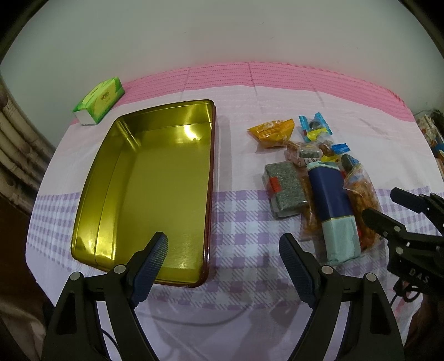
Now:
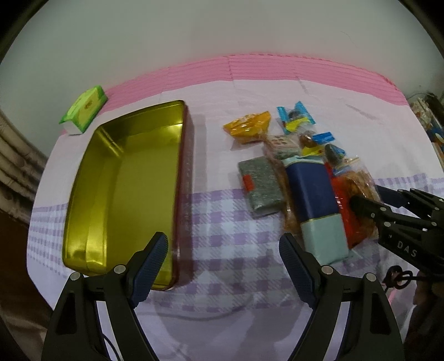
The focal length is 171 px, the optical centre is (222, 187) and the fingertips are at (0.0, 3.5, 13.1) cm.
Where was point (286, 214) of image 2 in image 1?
[307, 217]
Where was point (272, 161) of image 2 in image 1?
[296, 165]
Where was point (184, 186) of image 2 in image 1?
[214, 184]
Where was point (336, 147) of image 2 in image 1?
[352, 158]
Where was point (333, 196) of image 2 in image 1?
[348, 201]
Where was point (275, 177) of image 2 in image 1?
[299, 181]
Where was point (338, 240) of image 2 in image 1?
[352, 241]
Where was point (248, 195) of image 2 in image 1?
[274, 196]
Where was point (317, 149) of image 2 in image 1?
[335, 158]
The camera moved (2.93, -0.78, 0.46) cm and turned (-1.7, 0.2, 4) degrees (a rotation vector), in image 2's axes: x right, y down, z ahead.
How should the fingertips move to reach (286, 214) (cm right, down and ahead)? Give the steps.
In image 1: (307, 217)
Lens distortion: too large to triangulate
Depth by eye ≈ 16.8 cm
Right of the camera ≈ 6.6 cm
Down from the camera ≈ 2.8 cm
From the fingertips = (right, down, depth) - fingertips = (6.6, 2.8, 16.8) - (0.0, 3.5, 13.1) = (6.6, -0.7, 3.7) cm
Between the fingers? no
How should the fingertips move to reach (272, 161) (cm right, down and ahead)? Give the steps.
In image 1: (296, 165)
Lens distortion: too large to triangulate
Depth by eye ≈ 18.4 cm
Right of the camera ≈ 5.6 cm
Down from the camera ≈ -3.0 cm
From the fingertips = (right, down, depth) - fingertips = (5.6, -3.0, 18.4) - (0.0, 3.5, 13.1) = (5.6, -6.5, 5.3) cm
Between the fingers? no
